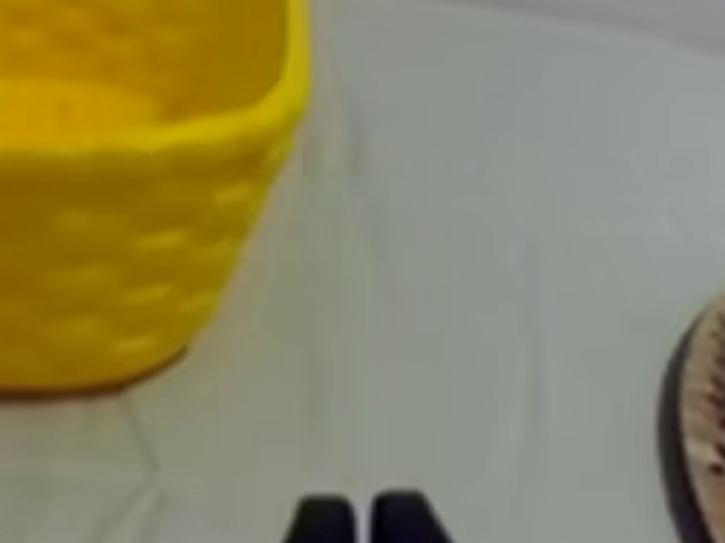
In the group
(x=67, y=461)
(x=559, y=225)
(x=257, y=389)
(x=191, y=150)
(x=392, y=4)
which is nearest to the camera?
(x=191, y=150)

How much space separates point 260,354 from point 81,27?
0.198 meters

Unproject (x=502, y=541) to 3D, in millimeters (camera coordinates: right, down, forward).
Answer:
(47, 91, 367)

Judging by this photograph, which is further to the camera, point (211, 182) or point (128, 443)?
point (128, 443)

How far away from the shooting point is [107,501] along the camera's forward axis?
352mm

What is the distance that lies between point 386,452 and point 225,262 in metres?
0.088

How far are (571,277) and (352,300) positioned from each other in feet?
0.344

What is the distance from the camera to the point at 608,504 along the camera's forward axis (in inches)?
15.26

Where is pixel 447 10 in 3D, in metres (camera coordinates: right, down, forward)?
(0.053, -0.164, 0.684)

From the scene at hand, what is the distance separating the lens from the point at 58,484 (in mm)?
353

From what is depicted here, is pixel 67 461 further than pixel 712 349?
No

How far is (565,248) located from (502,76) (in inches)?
6.33

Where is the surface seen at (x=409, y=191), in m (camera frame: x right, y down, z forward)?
(0.022, -0.038, 0.523)

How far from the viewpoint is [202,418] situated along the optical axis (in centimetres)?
38.9

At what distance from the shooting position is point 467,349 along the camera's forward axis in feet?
1.453

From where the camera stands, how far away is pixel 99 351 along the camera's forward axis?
0.367 meters

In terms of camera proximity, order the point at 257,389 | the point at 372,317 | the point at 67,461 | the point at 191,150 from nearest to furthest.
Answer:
the point at 191,150 → the point at 67,461 → the point at 257,389 → the point at 372,317

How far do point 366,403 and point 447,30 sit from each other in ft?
1.067

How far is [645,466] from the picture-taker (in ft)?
1.332

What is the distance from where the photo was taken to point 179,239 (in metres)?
0.344

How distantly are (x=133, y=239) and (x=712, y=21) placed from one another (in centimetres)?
50.7

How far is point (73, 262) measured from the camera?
1.092 ft

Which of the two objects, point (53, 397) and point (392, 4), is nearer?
point (53, 397)
